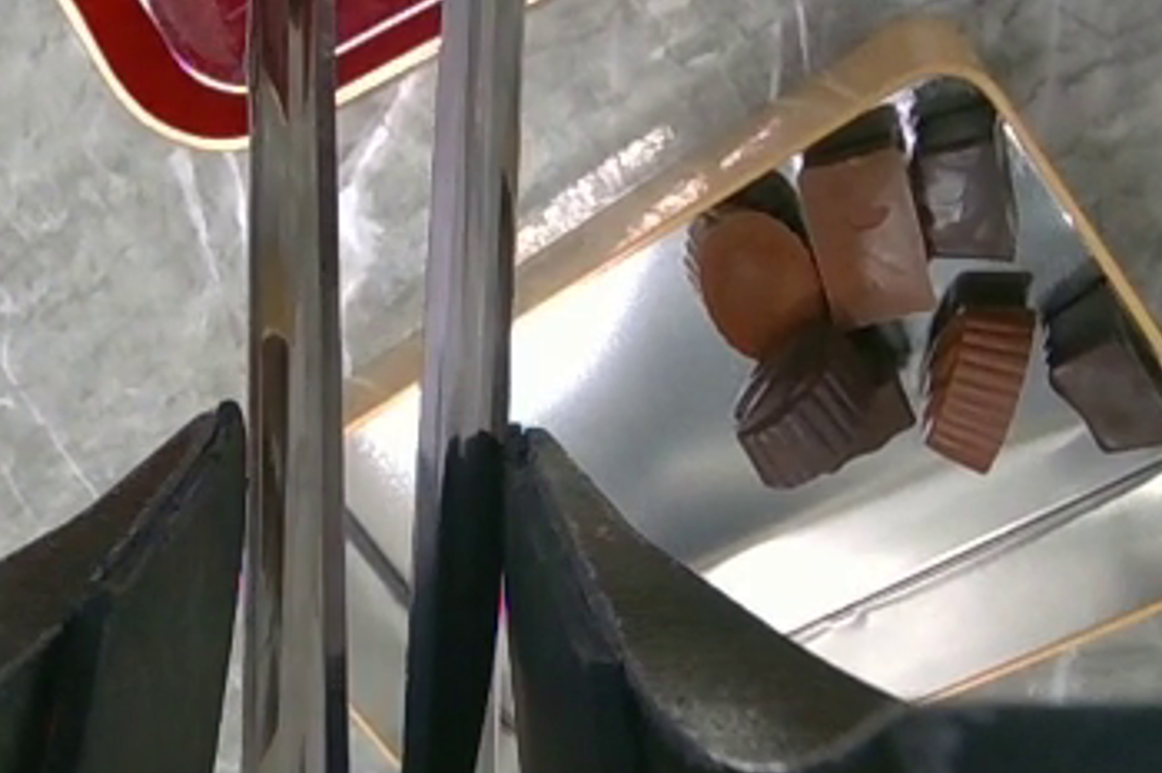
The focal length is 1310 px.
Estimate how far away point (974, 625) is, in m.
0.308
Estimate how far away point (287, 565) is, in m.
0.149
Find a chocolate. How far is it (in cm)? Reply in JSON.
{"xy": [751, 270], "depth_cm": 27.0}
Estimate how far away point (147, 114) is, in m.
0.294
